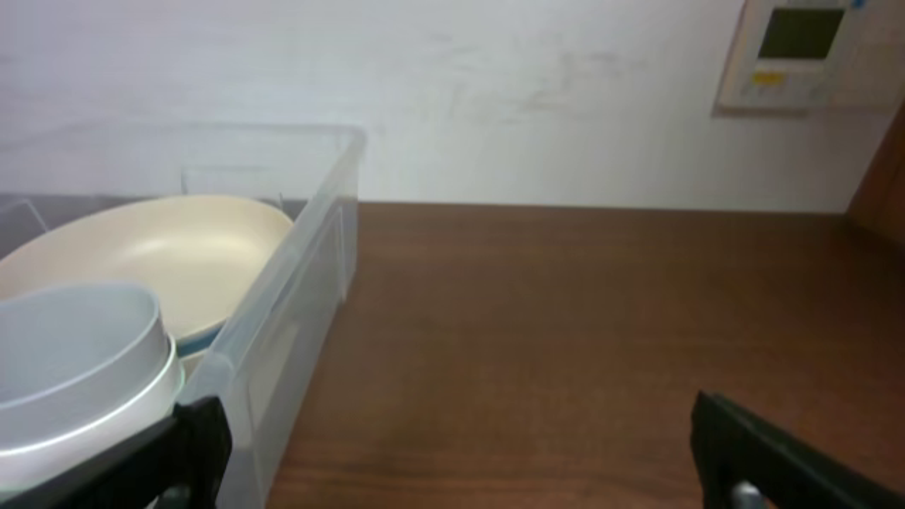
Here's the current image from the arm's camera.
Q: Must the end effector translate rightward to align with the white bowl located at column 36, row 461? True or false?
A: False.
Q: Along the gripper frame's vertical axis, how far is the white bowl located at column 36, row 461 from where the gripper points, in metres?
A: Down by 0.062 metres.
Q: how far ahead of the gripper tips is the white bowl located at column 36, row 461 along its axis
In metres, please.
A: 0.042 metres.
